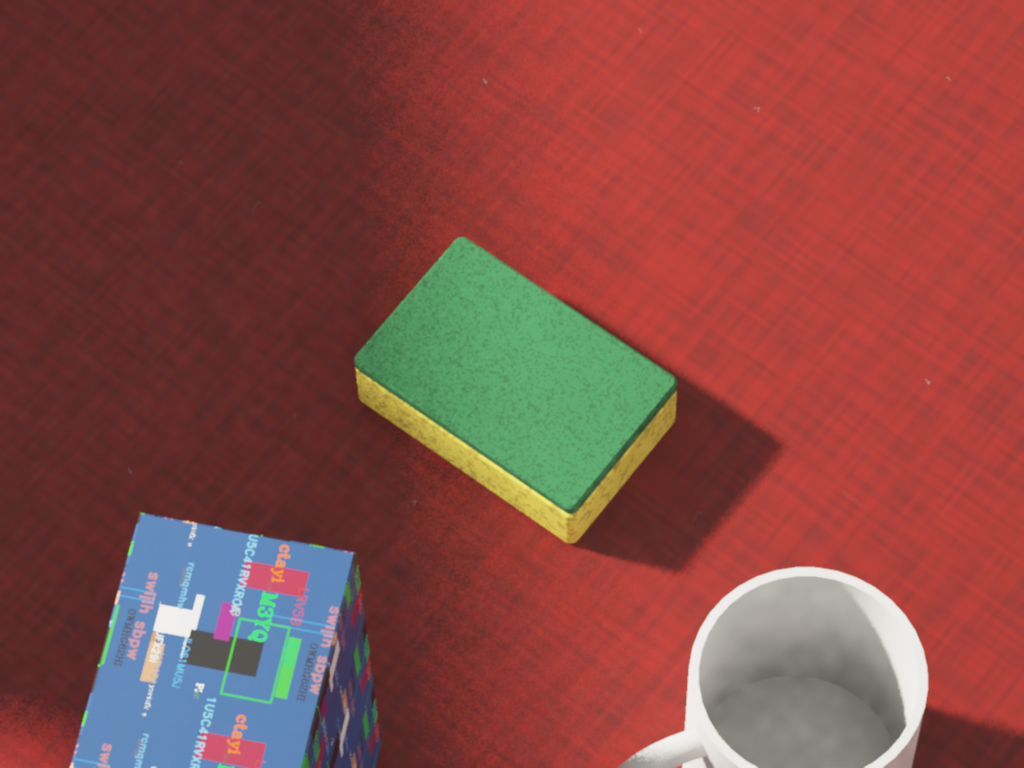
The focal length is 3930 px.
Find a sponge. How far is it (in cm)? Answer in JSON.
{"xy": [516, 389], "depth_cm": 138.3}
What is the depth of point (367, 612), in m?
1.382
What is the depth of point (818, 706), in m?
1.360
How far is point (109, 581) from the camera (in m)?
1.389
